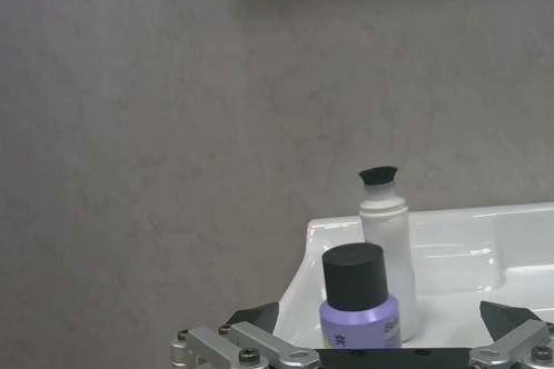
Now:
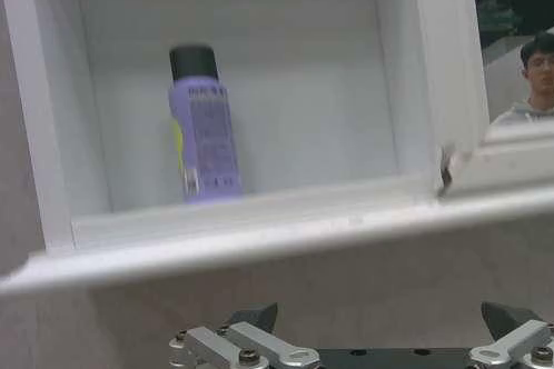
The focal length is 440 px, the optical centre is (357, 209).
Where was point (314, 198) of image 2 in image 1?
out of view
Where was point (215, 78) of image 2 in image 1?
out of view
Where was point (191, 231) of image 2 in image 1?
out of view
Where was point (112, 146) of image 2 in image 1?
out of view
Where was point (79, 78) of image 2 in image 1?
out of view
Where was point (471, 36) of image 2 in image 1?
out of view
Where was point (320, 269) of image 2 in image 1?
out of view
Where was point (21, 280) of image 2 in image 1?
out of view
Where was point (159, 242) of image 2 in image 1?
out of view
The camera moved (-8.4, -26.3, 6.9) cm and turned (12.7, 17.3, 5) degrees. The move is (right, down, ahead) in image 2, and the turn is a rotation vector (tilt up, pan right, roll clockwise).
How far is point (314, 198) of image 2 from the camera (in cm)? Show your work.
In image 1: out of view, so can't triangulate
Depth ≈ 31.9 cm
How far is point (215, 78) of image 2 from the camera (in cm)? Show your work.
In image 1: out of view, so can't triangulate
Depth ≈ 34.0 cm
